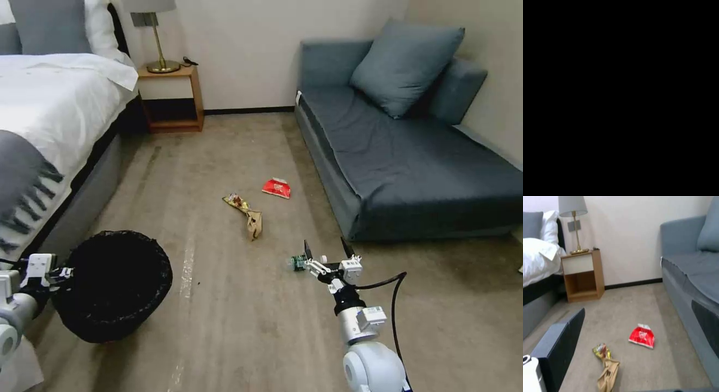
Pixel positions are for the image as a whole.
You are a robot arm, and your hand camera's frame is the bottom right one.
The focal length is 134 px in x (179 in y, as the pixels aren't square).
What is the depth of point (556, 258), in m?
1.415
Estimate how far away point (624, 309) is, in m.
1.278
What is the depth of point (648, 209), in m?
1.685
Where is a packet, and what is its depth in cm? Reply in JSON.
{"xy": [642, 336], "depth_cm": 81.5}
